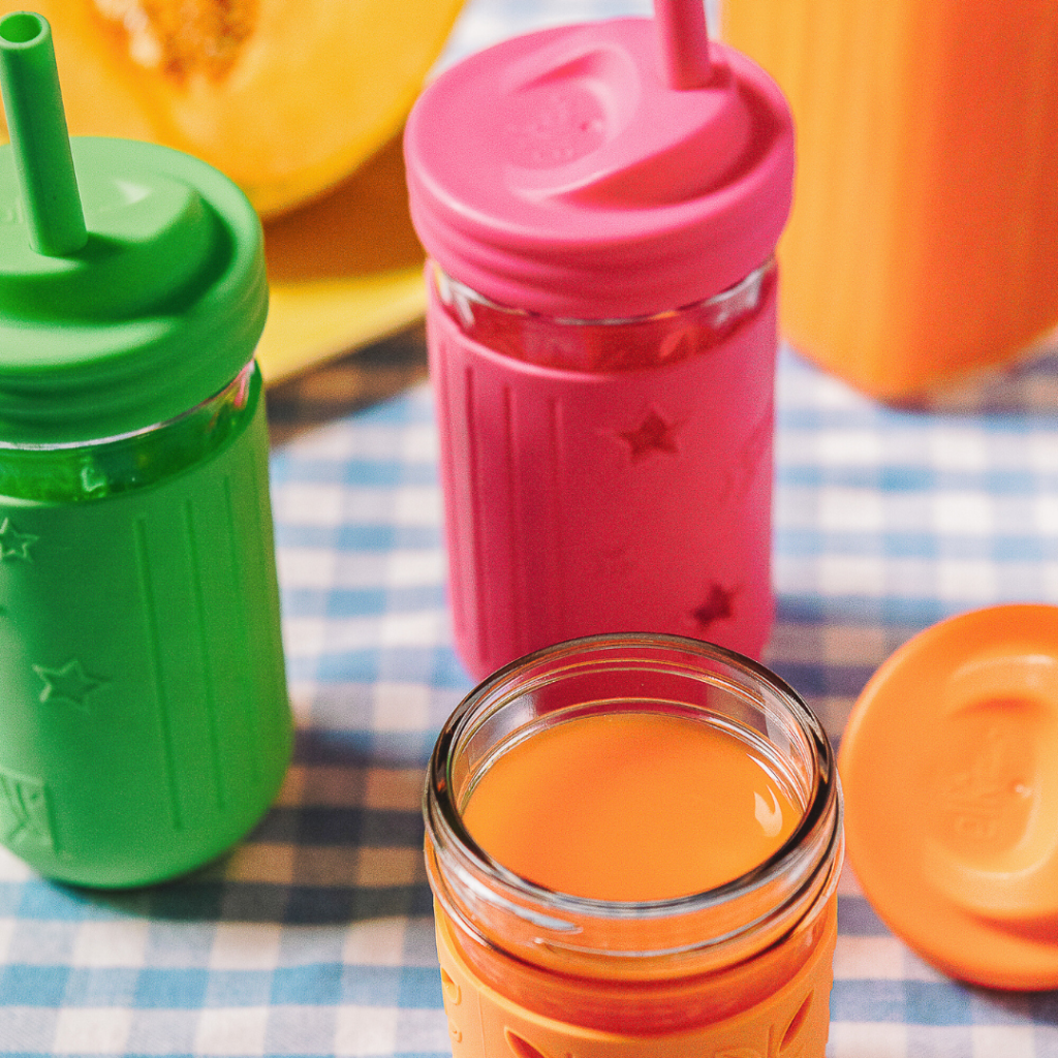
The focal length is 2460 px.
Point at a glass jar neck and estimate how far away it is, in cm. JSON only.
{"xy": [630, 930], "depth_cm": 40.9}
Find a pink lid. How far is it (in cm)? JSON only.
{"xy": [601, 168], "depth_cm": 47.7}
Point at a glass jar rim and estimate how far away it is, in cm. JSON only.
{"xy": [614, 909], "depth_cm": 40.3}
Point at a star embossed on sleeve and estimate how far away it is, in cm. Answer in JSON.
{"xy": [67, 684], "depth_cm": 48.3}
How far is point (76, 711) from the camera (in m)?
0.486
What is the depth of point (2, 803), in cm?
50.9
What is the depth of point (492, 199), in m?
0.478
